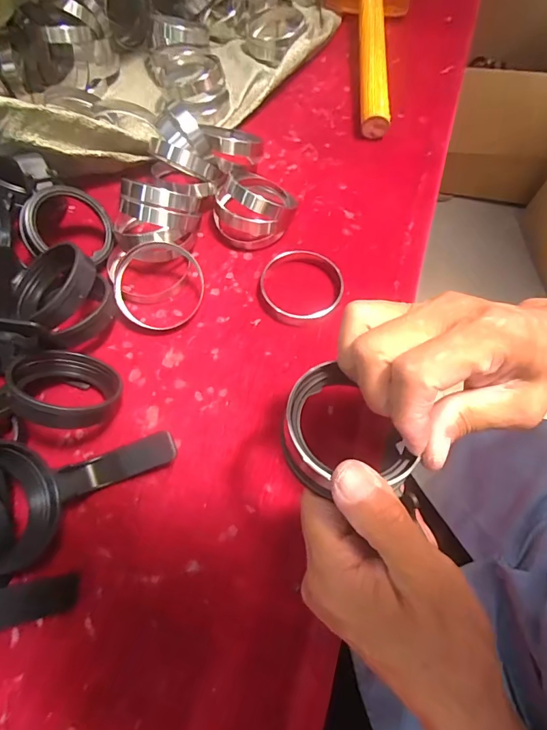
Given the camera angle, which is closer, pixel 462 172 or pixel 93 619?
pixel 93 619

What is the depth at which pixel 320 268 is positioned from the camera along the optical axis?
379 mm

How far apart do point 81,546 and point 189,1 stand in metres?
0.61

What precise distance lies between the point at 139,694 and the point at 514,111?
1495 mm

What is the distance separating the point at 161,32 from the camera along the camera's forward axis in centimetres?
46.7

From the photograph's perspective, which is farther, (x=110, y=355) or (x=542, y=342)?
(x=110, y=355)

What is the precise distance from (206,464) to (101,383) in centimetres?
10.4

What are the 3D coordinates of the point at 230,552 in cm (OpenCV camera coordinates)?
(-2.8, 12.5, 27.8)

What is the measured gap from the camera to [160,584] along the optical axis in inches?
10.56

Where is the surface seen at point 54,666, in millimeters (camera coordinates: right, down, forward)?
(-131, 180, 250)

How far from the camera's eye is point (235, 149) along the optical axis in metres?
0.39

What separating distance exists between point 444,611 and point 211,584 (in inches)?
6.00

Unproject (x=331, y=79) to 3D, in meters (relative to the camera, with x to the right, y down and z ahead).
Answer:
(0.071, -0.349, 0.510)

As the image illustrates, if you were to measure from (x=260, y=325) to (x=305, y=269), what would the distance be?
0.07 meters

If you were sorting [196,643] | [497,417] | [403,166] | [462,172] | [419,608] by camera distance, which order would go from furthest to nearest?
1. [462,172]
2. [403,166]
3. [196,643]
4. [497,417]
5. [419,608]

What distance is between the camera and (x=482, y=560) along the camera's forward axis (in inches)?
13.71

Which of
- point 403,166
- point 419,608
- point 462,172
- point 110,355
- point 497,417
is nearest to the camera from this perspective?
point 419,608

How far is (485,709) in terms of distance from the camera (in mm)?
174

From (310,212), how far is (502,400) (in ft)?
0.92

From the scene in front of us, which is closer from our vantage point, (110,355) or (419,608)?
(419,608)

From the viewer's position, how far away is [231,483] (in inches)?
11.67

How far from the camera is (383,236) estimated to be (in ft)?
1.31

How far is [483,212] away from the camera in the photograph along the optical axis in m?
1.47
